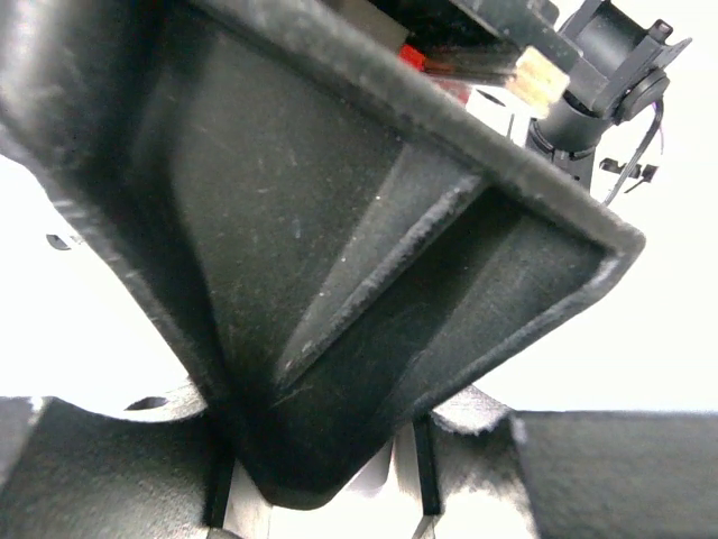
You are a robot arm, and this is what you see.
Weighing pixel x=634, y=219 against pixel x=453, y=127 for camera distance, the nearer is pixel x=453, y=127.
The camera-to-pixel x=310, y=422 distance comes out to 75 mm.
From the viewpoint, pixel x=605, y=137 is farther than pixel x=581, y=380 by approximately 82 mm.
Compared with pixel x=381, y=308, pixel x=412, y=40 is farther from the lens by 29 mm.
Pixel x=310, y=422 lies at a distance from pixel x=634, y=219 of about 449 mm.
